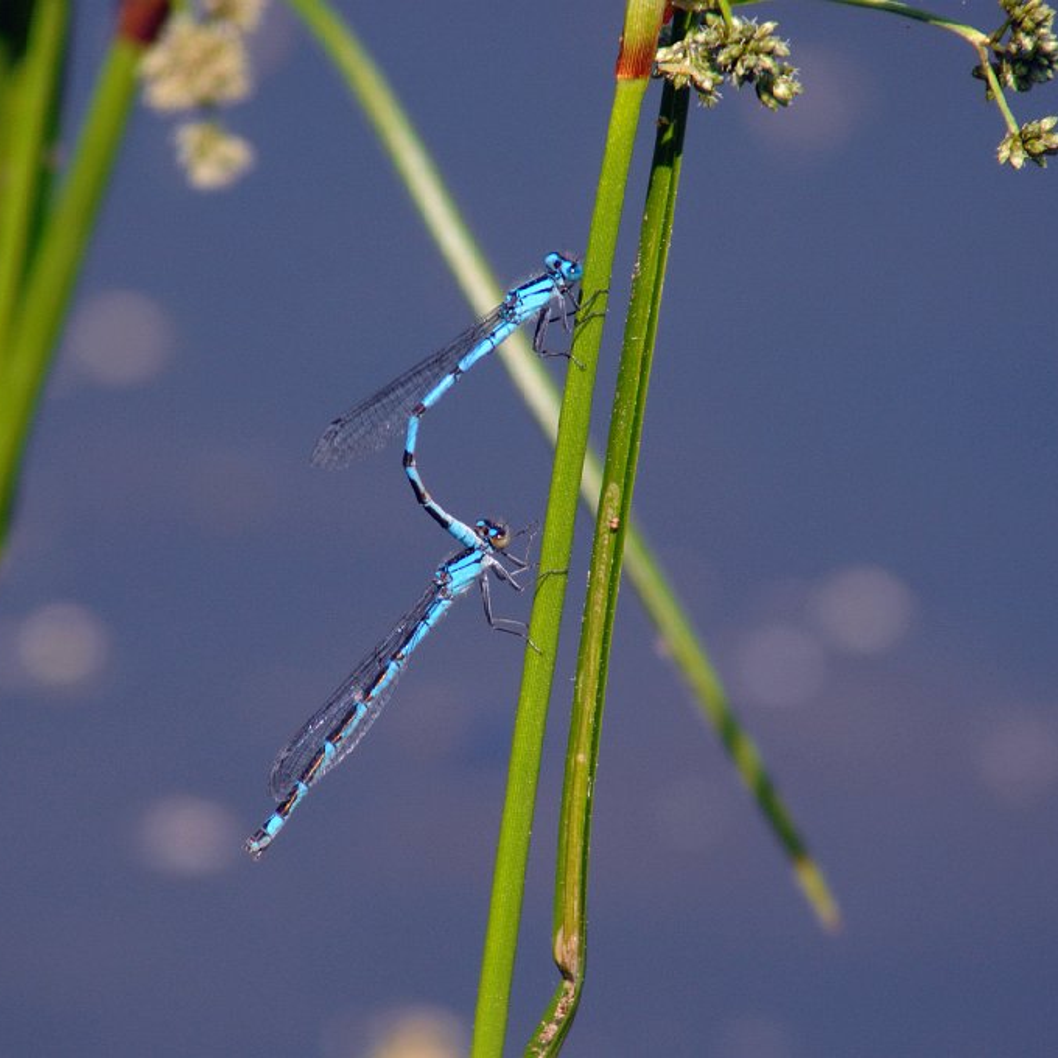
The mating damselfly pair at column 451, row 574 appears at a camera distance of 16.5 cm.
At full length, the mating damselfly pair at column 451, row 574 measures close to 5.4 cm.
